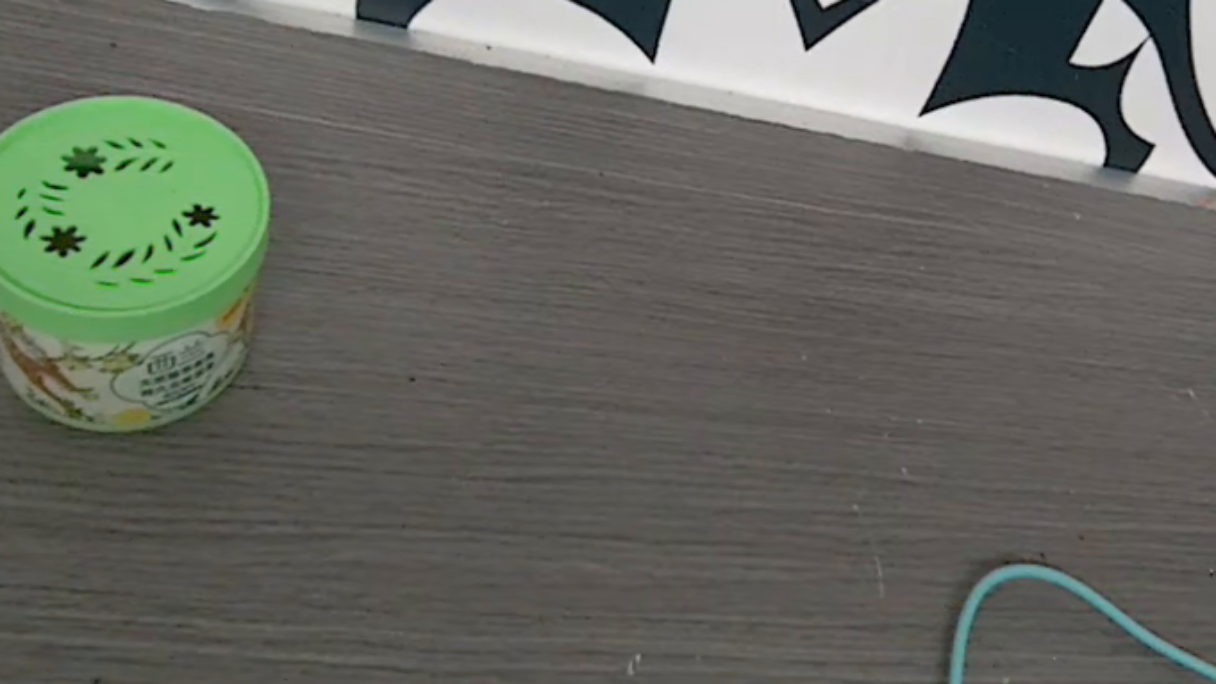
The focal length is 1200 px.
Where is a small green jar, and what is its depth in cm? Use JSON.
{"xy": [108, 200], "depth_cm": 29.5}
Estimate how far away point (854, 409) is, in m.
0.406
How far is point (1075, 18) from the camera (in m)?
0.516
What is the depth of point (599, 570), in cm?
33.5
